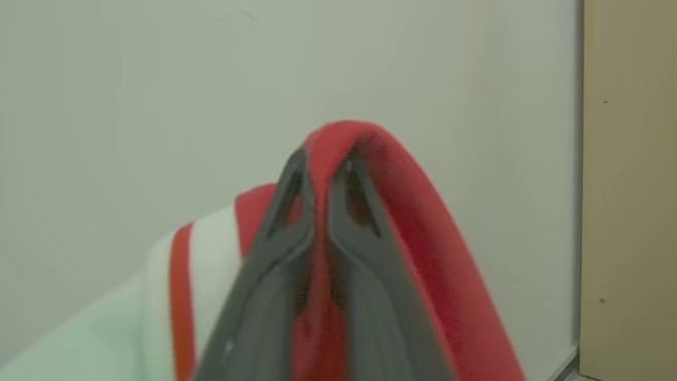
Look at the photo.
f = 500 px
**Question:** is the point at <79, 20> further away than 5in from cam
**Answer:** yep

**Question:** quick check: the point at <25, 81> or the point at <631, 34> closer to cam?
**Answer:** the point at <25, 81>

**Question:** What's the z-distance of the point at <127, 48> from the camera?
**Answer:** 11.9in

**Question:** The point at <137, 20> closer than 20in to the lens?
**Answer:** yep

